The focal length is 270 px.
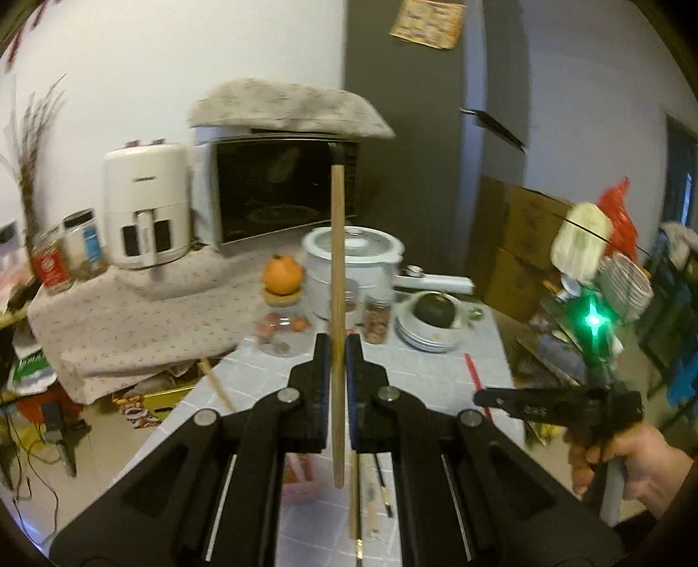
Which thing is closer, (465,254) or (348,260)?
(348,260)

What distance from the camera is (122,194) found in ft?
1.413

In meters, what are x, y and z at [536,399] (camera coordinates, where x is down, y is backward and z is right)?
(0.093, -0.142, 0.149)

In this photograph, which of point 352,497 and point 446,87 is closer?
point 352,497

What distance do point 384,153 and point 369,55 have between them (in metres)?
0.436

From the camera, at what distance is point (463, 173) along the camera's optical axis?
702 mm

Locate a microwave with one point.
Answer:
(278, 192)

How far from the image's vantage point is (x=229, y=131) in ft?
1.605

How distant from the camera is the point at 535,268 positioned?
0.945m

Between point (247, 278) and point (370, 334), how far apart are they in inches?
14.72

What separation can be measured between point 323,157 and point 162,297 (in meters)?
0.554

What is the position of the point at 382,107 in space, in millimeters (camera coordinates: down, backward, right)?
(-614, -831, 165)

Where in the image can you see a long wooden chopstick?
(337, 244)

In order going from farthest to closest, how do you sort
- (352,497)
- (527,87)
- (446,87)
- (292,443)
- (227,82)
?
1. (527,87)
2. (446,87)
3. (227,82)
4. (352,497)
5. (292,443)

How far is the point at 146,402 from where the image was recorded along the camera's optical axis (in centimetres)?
49.7

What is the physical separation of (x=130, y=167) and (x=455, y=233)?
91.0 centimetres

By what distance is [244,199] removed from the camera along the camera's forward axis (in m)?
0.582

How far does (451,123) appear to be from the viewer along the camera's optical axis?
2.200ft

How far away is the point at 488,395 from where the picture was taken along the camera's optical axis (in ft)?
0.701
